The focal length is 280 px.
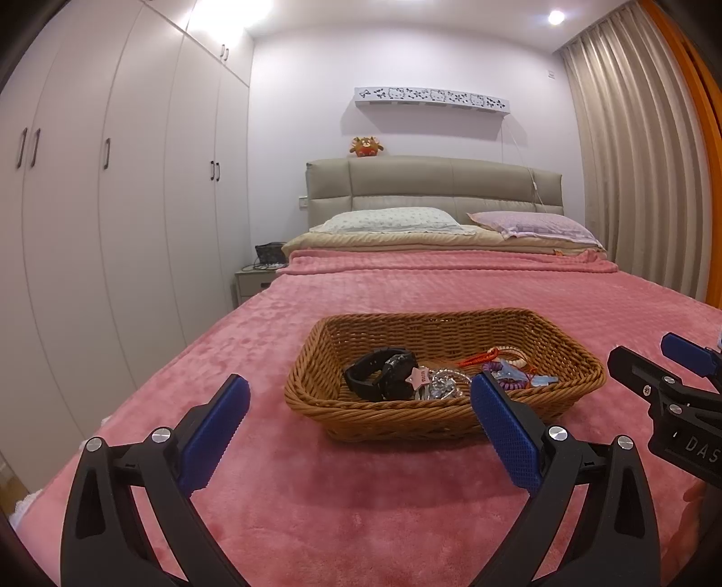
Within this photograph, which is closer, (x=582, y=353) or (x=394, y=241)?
(x=582, y=353)

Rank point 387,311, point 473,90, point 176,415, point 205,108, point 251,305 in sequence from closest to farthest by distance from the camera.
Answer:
1. point 176,415
2. point 387,311
3. point 251,305
4. point 205,108
5. point 473,90

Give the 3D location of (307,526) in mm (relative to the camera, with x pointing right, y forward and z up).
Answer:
(-36, 137, -152)

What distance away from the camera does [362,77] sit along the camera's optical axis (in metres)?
1.626

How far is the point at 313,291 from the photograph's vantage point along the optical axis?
73.8cm

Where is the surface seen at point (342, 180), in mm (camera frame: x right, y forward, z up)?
(-121, 1691, 767)

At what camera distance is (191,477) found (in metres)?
0.057

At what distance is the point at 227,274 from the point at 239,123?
1.147 m

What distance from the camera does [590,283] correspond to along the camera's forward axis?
0.733m

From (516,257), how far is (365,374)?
3.689 ft

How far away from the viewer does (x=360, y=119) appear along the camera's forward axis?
1732mm

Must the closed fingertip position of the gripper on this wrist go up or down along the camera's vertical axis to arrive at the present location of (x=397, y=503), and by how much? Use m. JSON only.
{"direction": "down", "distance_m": 0.109}

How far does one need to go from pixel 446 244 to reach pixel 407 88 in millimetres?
1329

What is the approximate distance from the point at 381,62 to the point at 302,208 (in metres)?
1.372

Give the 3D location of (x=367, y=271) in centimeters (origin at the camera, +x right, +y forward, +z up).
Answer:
(2.0, 97.2, 9.8)

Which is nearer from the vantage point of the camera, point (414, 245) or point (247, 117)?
point (414, 245)

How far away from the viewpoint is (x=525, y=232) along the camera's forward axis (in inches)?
46.19

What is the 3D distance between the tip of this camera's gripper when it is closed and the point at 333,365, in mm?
185

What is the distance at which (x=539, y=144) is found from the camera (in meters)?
1.675

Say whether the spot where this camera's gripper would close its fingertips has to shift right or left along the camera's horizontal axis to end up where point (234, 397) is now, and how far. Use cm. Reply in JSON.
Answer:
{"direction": "left", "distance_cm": 4.9}

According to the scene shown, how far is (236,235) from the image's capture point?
1773 millimetres

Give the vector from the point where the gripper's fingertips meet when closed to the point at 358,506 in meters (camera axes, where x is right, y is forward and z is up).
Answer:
(-0.001, 0.024, -0.111)

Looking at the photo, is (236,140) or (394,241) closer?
(394,241)

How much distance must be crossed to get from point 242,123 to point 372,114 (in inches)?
38.83

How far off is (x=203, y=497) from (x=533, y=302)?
2.257 feet

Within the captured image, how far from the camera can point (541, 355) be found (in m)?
0.282

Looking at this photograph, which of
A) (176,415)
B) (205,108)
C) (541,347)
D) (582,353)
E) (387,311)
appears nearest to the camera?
(582,353)
